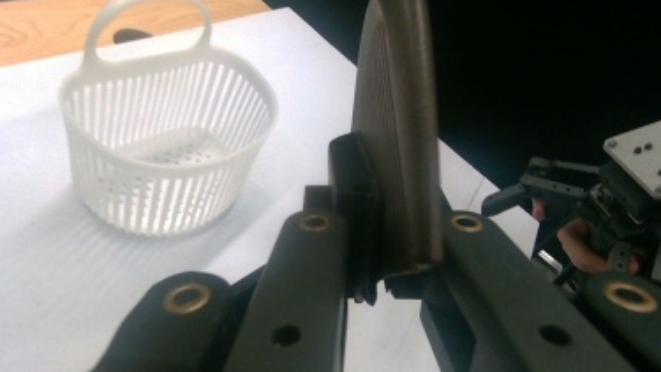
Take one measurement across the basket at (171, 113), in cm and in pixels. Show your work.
Physical size: about 15.7 cm
Edge pixels: (108, 220), (210, 20)
Size in the image = sqrt((210 - 108)^2 + (220 - 20)^2) = 225 px
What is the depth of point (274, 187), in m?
0.364
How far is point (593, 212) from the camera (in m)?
0.299
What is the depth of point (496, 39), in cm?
59.9
